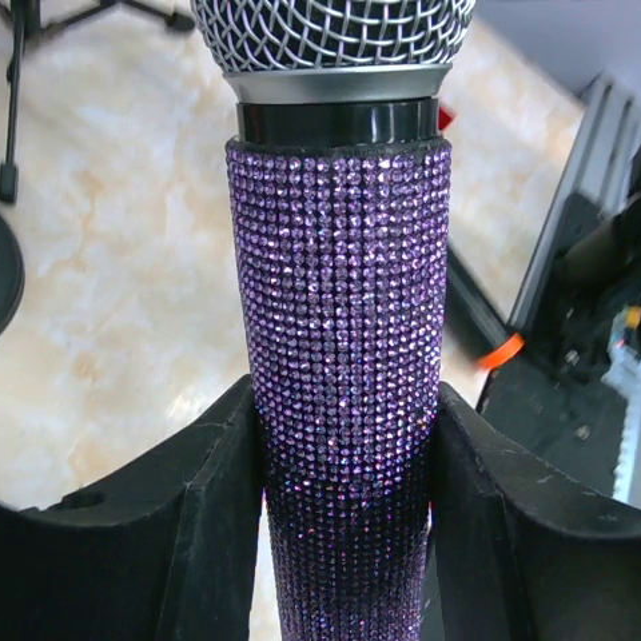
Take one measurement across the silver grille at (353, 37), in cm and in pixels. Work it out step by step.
True size: about 4.0 cm
Edges: (204, 37), (462, 37)
Apparent size = 462 - 204 = 258 px
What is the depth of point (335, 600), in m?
0.117
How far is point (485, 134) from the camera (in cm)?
51.7
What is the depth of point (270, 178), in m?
0.090
